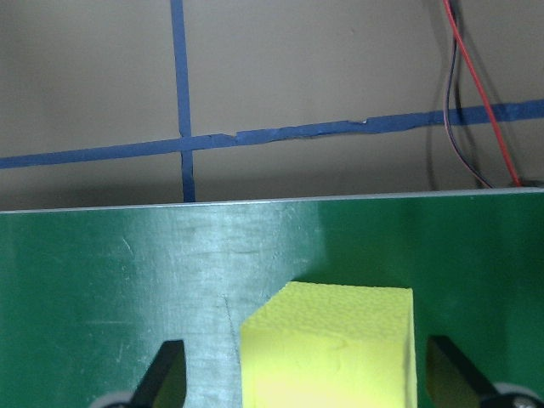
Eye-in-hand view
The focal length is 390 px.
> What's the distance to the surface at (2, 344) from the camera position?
~10.6 inches
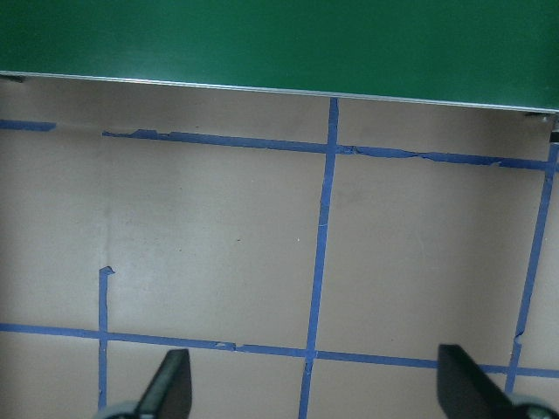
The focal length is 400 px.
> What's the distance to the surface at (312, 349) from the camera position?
~18.7 inches
